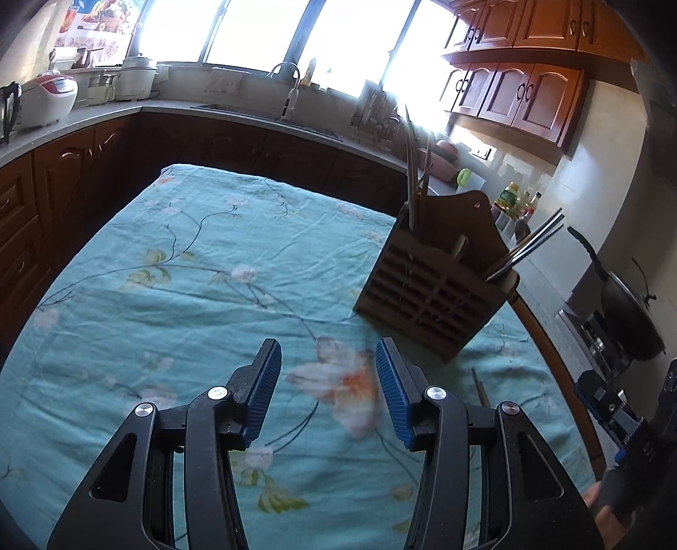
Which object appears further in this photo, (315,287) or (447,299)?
(315,287)

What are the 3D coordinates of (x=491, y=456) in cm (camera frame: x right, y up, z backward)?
(5.0, -5.4, -5.3)

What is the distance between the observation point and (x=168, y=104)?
974 millimetres

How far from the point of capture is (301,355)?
0.767ft

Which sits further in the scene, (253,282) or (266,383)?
(253,282)

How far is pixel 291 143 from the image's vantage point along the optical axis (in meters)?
1.10

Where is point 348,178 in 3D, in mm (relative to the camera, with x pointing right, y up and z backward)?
(114, 495, -1234)

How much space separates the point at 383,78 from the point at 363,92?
42.1cm

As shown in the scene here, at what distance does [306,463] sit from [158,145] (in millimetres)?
1432

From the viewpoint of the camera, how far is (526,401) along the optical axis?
267 millimetres

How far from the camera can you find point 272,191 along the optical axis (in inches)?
19.74

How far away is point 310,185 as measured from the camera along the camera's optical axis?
1248mm

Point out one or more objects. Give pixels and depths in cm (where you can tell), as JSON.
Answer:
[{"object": "black pan", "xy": [626, 313]}, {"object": "teal floral tablecloth", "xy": [191, 270], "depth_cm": 26.3}, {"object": "slatted wooden utensil holder", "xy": [432, 292], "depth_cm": 25.9}]

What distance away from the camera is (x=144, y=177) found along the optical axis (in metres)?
1.08

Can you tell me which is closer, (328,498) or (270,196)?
(328,498)

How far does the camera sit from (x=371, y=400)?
216mm

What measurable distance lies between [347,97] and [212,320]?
1.70 meters

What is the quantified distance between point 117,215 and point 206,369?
278 millimetres
